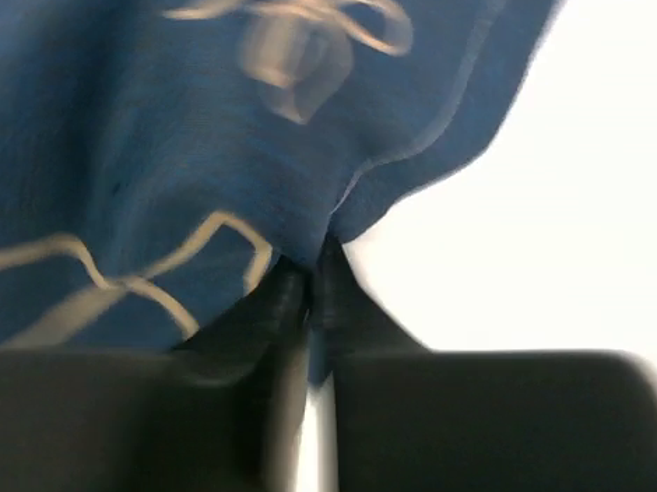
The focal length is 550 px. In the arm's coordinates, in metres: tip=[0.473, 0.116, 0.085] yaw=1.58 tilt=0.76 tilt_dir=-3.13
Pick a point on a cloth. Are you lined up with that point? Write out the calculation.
Cloth: pixel (179, 62)
Spot straight below the gripper: (321, 218)
Gap right in the picture ≈ -0.042 m
Gap up in the picture ≈ 0.052 m
Picture right, in the arm's axes = (cos(yaw), sin(yaw)) = (cos(1.58), sin(1.58)) = (-0.009, 1.000)
Picture up, in the arm's axes = (-sin(yaw), cos(yaw)) = (-1.000, -0.009)
Move = gap right × picture right + gap up × picture up = -0.042 × (-0.009, 1.000) + 0.052 × (-1.000, -0.009) = (-0.052, -0.042) m
New position = tip + move = (0.473, 0.116) + (-0.052, -0.042) = (0.421, 0.074) m
Distance to move = √((-0.052)² + (-0.042)²) = 0.067 m
Lined up (within 0.02 m)? 0.067 ≥ 0.02, so no
